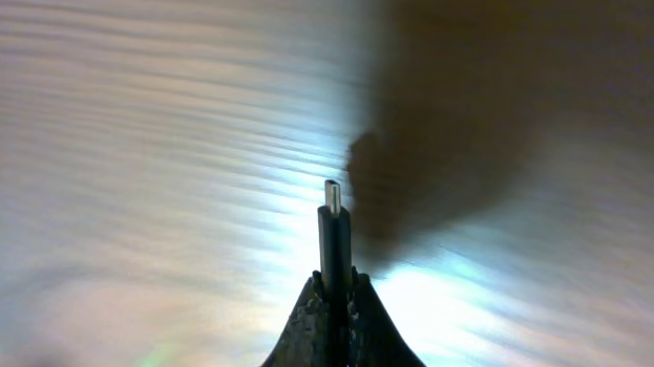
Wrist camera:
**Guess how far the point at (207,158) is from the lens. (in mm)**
108 mm or so.

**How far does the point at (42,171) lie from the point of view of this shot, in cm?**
The camera is 14.0 cm from the point at (42,171).

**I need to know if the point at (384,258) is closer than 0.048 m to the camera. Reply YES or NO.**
NO.

